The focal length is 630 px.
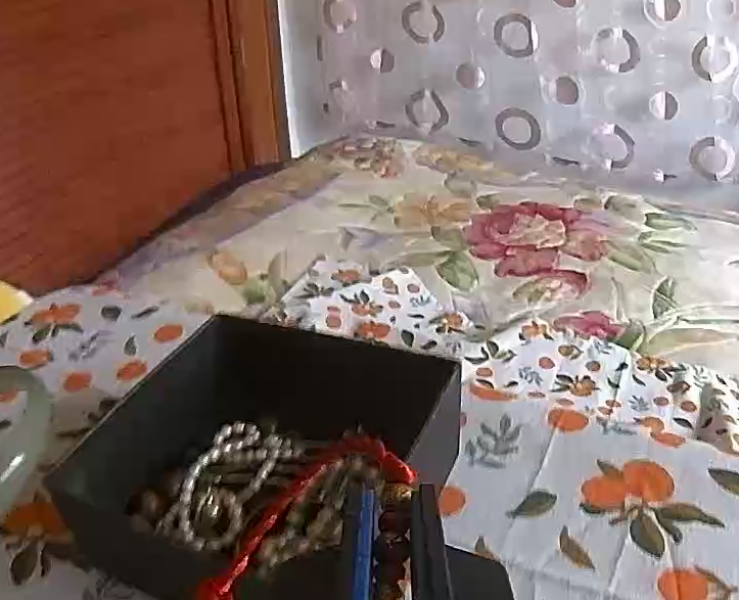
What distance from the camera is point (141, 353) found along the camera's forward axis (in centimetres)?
38.6

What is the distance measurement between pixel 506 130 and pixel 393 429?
6.335 feet

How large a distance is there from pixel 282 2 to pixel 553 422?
7.404 feet

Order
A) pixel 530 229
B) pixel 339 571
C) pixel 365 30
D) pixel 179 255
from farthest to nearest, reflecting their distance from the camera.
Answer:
pixel 365 30 > pixel 530 229 > pixel 179 255 > pixel 339 571

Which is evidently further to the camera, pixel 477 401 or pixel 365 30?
pixel 365 30

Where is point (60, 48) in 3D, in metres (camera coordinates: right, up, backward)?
(-0.523, 0.435, -0.920)

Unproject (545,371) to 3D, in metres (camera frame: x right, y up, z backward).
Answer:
(0.219, -0.088, -0.762)

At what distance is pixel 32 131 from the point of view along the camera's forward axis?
35.80 inches

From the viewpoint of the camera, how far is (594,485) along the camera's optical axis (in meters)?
0.263

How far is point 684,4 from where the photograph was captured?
1.569 m

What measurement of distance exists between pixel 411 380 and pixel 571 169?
6.274ft

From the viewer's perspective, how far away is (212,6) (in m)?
1.215

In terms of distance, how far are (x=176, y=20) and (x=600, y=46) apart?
4.209ft

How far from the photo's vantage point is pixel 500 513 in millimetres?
255

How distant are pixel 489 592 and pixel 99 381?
33.2 cm

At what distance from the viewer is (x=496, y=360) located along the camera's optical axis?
2.545 feet

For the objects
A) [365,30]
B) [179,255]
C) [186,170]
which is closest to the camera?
[179,255]

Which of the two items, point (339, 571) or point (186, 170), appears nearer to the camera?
point (339, 571)

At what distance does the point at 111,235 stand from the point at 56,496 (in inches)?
39.30

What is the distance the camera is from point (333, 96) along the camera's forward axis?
7.474 feet

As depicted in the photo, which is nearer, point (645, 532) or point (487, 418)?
point (645, 532)

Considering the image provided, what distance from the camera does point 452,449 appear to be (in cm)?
26.9

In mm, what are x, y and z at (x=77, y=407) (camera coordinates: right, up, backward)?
(-173, -61, -341)
